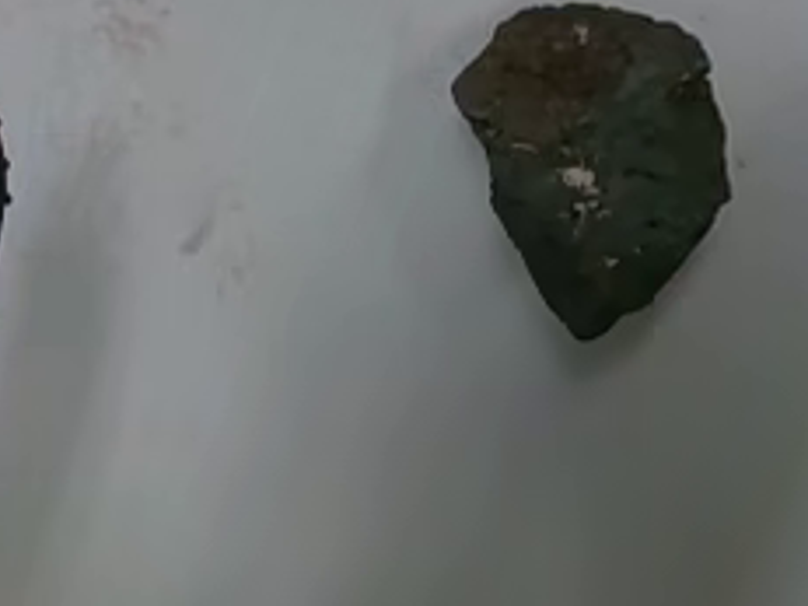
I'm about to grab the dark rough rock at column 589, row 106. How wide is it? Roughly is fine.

2 cm

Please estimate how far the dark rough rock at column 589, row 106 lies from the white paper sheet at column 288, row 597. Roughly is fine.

7 cm

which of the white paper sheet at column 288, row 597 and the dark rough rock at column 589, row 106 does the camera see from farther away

the white paper sheet

